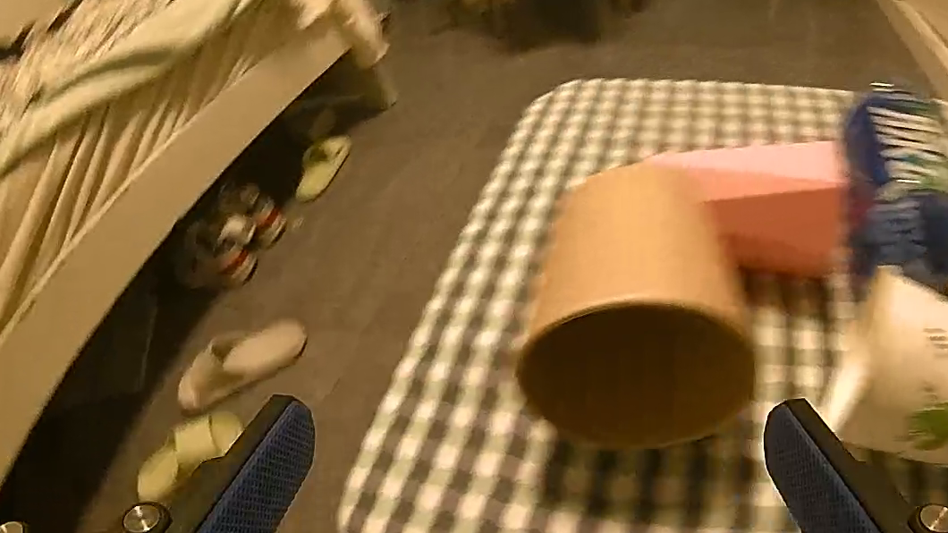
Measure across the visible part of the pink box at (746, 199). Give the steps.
Actual size ~ 5.8 cm
Endpoints: (744, 147), (750, 269)
Size in pixels = sqrt((750 - 744)**2 + (269 - 147)**2) = 122 px
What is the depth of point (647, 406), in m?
0.21
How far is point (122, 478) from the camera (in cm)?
79.5
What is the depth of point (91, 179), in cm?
73.7
